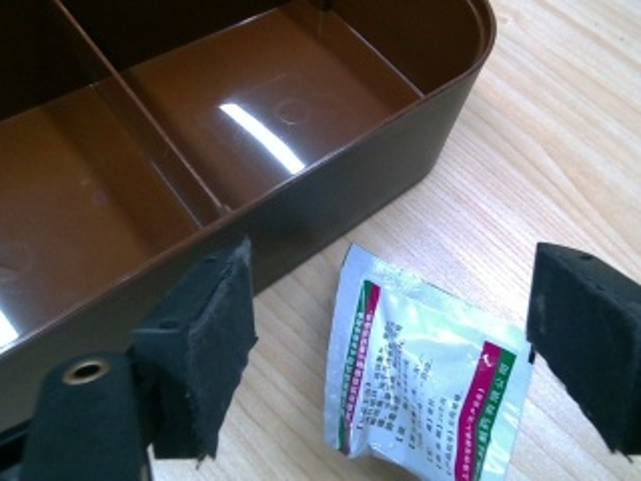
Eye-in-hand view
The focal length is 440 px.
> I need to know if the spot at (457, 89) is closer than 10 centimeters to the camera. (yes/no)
no
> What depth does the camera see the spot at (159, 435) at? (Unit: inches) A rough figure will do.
around 3 inches
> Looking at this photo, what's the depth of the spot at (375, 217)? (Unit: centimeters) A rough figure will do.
around 18 centimeters
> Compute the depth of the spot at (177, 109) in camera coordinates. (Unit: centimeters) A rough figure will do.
around 20 centimeters
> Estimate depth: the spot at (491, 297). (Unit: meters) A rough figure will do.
around 0.17 meters
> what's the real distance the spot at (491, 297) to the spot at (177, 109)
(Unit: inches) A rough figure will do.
around 6 inches
